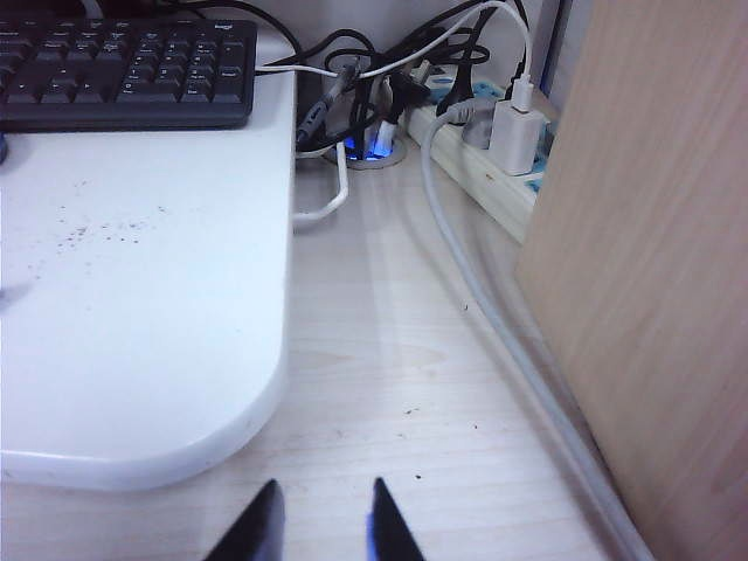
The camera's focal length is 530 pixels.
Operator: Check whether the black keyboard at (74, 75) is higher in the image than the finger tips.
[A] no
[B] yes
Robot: [B] yes
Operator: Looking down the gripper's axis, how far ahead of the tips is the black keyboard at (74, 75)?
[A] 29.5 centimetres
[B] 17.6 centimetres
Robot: [A] 29.5 centimetres
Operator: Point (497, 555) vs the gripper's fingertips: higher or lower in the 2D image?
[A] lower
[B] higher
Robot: [A] lower
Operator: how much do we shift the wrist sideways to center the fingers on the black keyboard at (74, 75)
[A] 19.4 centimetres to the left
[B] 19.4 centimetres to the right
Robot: [A] 19.4 centimetres to the left
